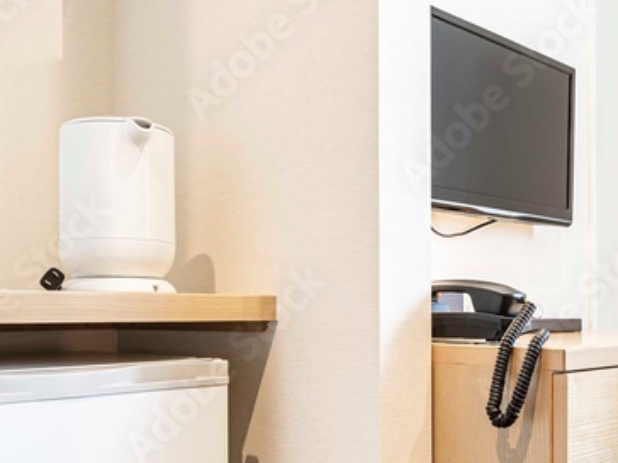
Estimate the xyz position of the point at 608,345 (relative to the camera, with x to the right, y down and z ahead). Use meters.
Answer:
(0.46, 0.17, 1.09)

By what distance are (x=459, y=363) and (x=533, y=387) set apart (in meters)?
0.14

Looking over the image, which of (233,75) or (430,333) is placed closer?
(430,333)

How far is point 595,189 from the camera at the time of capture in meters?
2.51

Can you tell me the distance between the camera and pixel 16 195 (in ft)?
5.39

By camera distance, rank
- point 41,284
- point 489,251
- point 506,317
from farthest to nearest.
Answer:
point 489,251
point 41,284
point 506,317

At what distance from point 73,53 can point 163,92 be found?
0.28 m

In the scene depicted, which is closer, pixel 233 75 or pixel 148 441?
pixel 148 441

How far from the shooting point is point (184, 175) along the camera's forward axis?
1503 millimetres

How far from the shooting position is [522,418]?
38.6 inches

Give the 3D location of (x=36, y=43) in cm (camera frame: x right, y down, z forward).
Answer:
(-55, -37, 171)

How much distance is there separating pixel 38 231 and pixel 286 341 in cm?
70

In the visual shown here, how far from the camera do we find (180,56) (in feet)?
5.09

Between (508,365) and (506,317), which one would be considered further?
(506,317)

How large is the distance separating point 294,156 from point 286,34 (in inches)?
7.8

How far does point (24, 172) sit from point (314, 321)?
0.82 metres

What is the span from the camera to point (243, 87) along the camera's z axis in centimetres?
136

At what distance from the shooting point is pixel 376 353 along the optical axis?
1046 mm

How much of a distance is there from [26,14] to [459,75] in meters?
0.97

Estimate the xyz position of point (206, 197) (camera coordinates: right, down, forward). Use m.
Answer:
(-0.18, -0.05, 1.43)

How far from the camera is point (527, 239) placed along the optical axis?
219 centimetres

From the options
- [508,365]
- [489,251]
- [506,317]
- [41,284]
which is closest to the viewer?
[508,365]

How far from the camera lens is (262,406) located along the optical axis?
125 cm
